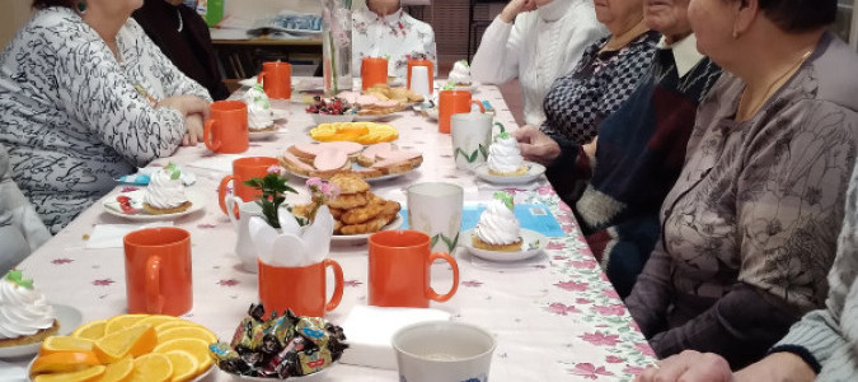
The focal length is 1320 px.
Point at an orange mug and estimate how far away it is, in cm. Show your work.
Location: (404, 270)
Opposite edges: (370, 247), (449, 298)
Apparent size = sqrt((449 - 370)^2 + (298 - 247)^2) = 94 px
True size: about 11.4 cm
Distance from the camera = focal length * true size / apparent size = 1320 * 11.4 / 94 = 160.1 cm
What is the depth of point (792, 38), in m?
1.81
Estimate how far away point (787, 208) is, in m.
1.74
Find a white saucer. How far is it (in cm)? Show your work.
Location: (145, 217)
Opposite edges: (102, 206), (205, 205)
Apparent size = sqrt((205 - 102)^2 + (206 - 205)^2) = 103 px
True size: about 15.4 cm
Distance from the camera = focal length * true size / apparent size = 1320 * 15.4 / 103 = 197.4 cm
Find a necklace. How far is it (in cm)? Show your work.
Location: (769, 89)
Opposite edges: (736, 119), (812, 50)
Apparent size = sqrt((812 - 736)^2 + (119 - 50)^2) = 103 px
True size: about 15.0 cm
Distance from the camera = focal length * true size / apparent size = 1320 * 15.0 / 103 = 192.2 cm
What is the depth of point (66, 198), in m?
2.43
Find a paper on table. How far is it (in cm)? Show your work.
Location: (521, 213)
Opposite edges: (399, 213), (559, 224)
Apparent size = sqrt((559 - 399)^2 + (224 - 213)^2) = 160 px
True size: about 23.9 cm
Distance from the camera = focal length * true size / apparent size = 1320 * 23.9 / 160 = 197.2 cm
